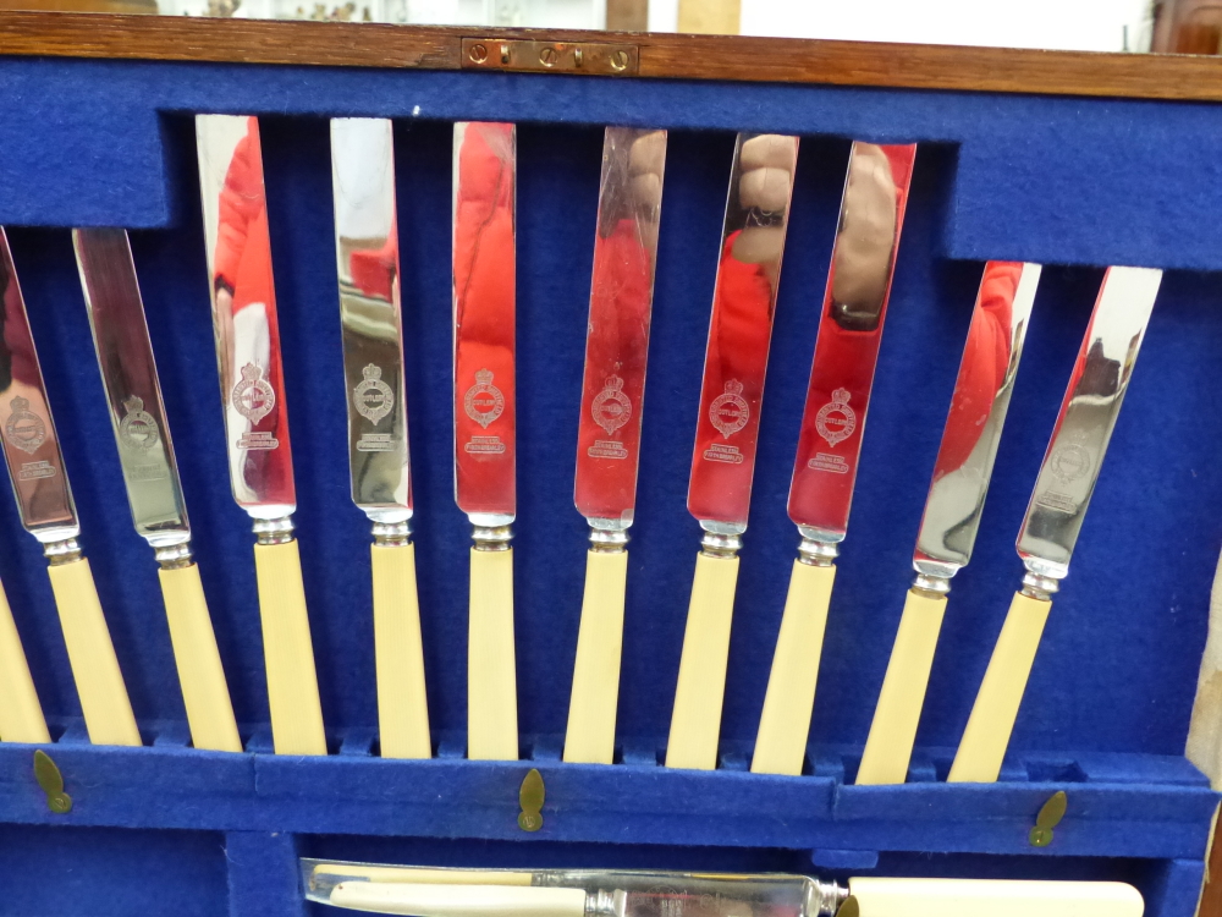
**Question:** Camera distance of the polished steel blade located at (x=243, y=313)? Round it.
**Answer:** 15 inches

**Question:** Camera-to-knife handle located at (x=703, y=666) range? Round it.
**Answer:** 16 inches

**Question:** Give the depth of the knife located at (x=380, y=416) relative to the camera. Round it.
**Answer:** 15 inches

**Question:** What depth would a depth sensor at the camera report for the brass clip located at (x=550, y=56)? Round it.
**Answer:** 14 inches

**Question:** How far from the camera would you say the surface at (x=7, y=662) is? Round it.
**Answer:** 16 inches

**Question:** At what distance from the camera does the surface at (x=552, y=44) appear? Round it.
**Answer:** 14 inches

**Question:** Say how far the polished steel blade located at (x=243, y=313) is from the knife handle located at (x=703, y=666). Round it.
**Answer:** 8 inches

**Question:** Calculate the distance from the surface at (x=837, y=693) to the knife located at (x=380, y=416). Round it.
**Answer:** 9 inches

